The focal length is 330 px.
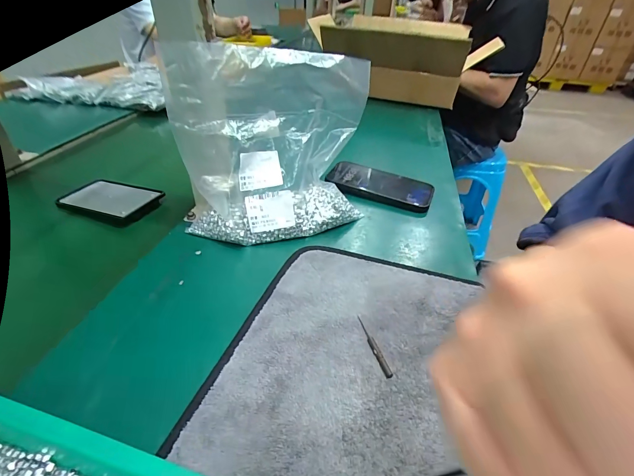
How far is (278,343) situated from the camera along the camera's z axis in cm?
26.8

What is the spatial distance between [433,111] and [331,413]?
30.15 inches

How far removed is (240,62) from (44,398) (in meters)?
0.31

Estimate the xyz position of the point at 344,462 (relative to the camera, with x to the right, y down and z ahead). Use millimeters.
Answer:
(17, 141, 208)

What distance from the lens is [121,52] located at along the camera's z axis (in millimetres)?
1269

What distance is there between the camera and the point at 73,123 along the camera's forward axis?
2.405 feet

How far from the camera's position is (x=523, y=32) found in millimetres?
944

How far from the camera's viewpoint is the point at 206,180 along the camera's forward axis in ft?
1.23

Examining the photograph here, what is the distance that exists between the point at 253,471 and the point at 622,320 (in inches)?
8.15

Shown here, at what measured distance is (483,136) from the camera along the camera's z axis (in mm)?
1210

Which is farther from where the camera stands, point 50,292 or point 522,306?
point 50,292

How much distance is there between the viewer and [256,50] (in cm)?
31.3

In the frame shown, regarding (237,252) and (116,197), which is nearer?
(237,252)

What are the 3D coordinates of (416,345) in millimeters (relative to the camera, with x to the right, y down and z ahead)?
(83, 89, 275)

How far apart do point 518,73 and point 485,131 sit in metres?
0.23

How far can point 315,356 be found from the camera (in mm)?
263

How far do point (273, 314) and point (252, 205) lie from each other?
0.12 meters

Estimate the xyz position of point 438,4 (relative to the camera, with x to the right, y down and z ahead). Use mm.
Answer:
(415, -793, 1125)

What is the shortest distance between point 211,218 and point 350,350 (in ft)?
0.69

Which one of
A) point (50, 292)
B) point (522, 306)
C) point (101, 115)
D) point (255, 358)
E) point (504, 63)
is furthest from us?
point (504, 63)

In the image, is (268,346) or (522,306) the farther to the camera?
(268,346)

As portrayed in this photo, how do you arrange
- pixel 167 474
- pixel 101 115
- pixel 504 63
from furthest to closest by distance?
pixel 504 63, pixel 101 115, pixel 167 474

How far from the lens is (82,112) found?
719mm
